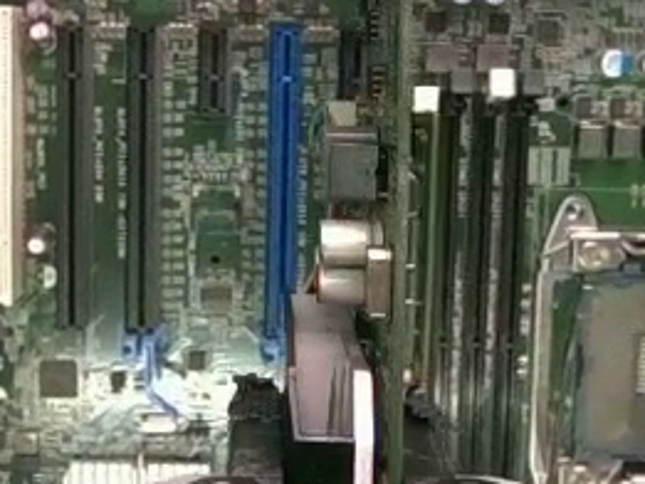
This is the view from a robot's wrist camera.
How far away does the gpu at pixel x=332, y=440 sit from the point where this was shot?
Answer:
Estimated at 0.126 m.
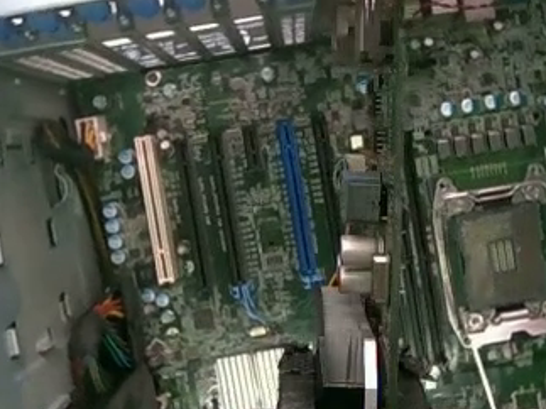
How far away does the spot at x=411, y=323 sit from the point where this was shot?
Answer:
Estimated at 0.397 m.
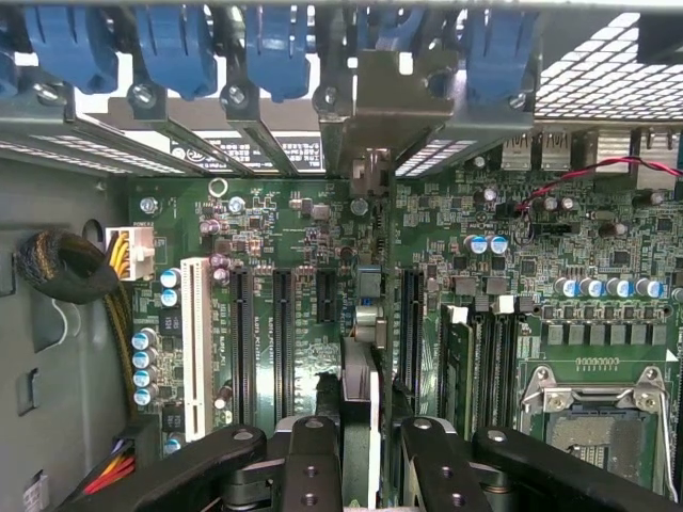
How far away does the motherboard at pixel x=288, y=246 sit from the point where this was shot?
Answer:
Estimated at 0.202 m.
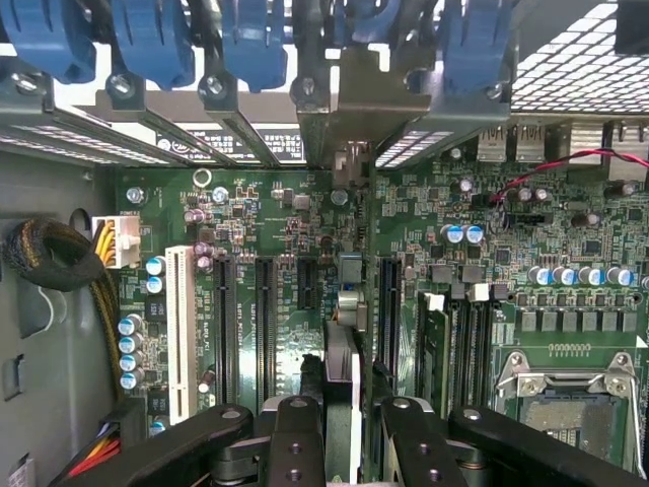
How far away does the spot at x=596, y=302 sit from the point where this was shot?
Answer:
Estimated at 0.202 m.
